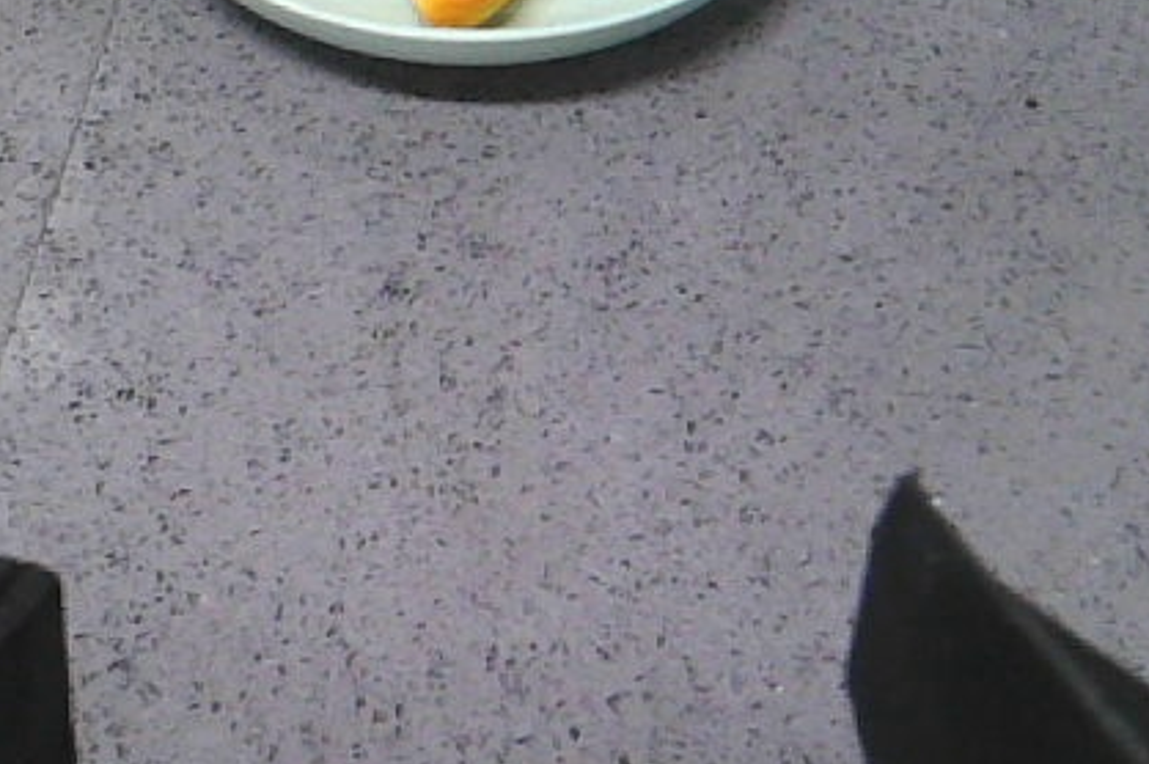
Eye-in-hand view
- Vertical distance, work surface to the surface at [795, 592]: 0.0 centimeters
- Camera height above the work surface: 25.2 centimeters
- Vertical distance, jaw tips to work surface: 13.8 centimeters
